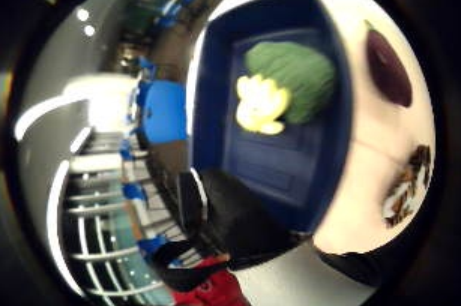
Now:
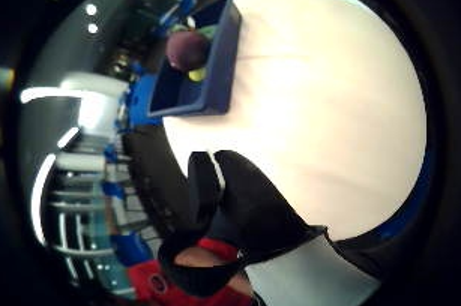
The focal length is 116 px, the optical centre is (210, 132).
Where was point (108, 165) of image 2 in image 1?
[125, 162]
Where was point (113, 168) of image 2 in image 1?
[130, 165]
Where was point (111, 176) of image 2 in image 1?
[130, 173]
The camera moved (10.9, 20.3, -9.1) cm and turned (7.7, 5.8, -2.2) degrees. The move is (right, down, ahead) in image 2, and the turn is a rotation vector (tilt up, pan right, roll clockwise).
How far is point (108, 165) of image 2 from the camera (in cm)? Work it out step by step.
Match in image 1: (125, 162)
Lens distortion: too large to triangulate
Estimated depth ≈ 252.8 cm
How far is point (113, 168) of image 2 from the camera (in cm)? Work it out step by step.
Match in image 1: (130, 165)
Lens distortion: too large to triangulate
Estimated depth ≈ 249.2 cm
